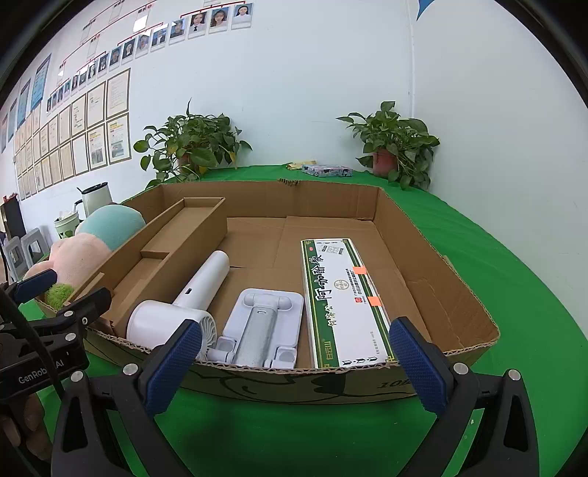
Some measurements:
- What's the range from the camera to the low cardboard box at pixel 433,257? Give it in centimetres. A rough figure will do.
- Around 23 centimetres.
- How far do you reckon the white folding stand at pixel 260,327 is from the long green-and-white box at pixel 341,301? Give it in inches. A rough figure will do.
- 3 inches or so.
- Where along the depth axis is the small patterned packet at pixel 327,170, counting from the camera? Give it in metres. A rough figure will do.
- About 1.00 metres from the camera.
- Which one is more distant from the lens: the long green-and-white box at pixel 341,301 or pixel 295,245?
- The farther one is pixel 295,245.
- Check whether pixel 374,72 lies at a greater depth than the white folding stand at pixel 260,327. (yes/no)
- yes
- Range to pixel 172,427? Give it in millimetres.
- 114 millimetres, roughly.
